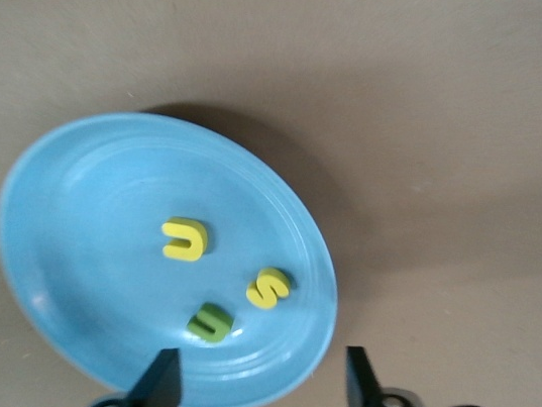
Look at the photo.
So which is further, the surface at (537,137) or the surface at (348,338)?

the surface at (348,338)

What distance separates the blue plate at pixel (84,191) from the camera?

227 mm

Pick the farther one: the surface at (375,235) or the surface at (28,272).

the surface at (28,272)

Who's farther from the camera here, the surface at (490,36) or the surface at (114,93)?

the surface at (114,93)

Tell me the distance between the camera and the surface at (409,241).

211 mm

Now find how far the surface at (375,235) is from the blue plate at pixel (84,191).

166 mm

